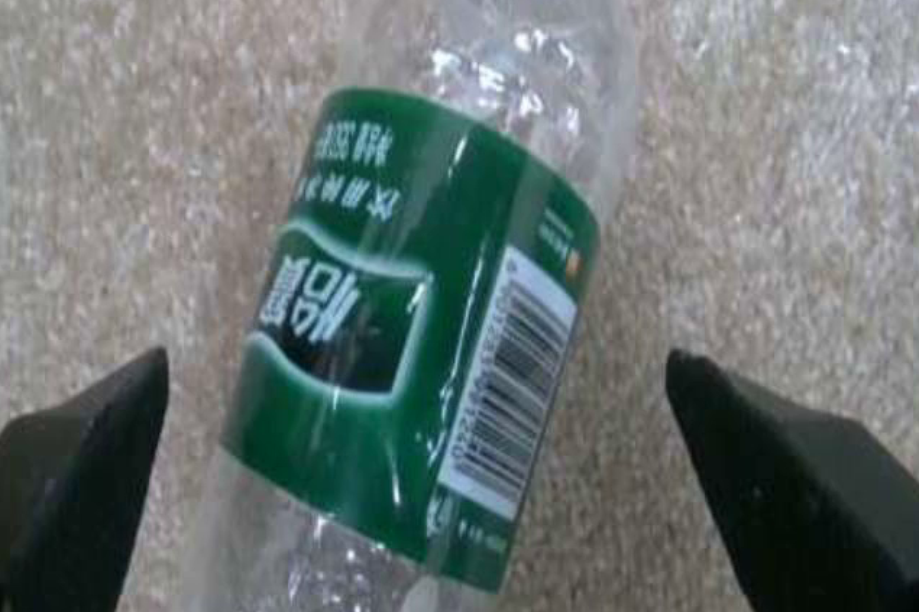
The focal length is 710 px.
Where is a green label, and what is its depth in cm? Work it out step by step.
Position in the image: (408, 343)
Edge pixels: (263, 289), (560, 374)
Size in the image = √((560 - 263)² + (374 - 289)²) = 309 px
Real size ≈ 5.5 cm
Depth = focal length × real size / size in the image = 710 × 5.5 / 309 = 12.6 cm
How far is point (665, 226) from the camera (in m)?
0.178
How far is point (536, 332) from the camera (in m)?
0.121
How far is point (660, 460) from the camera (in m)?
0.173
